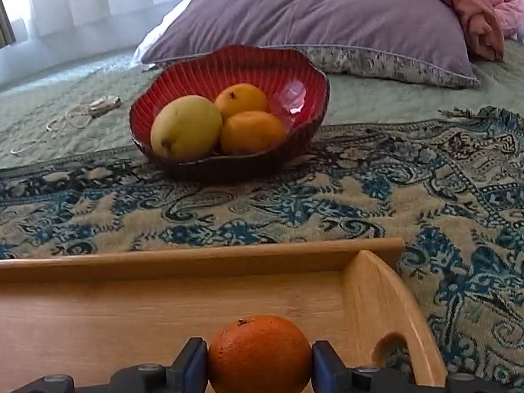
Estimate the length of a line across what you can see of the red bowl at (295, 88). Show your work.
Actual size ≈ 20.7 cm
Opposite edges: (136, 144), (328, 85)
Size in the image = √((328 − 136)² + (144 − 85)²) = 201 px
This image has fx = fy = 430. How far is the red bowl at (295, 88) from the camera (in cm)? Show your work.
Distance = focal length × actual size ÷ size in the image = 430 × 20.7 ÷ 201 = 44.3 cm
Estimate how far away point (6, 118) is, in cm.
84.5
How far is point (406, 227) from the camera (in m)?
0.30
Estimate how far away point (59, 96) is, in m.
0.90
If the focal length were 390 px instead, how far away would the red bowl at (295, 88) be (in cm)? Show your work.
Distance = focal length × actual size ÷ size in the image = 390 × 20.7 ÷ 201 = 40.2 cm
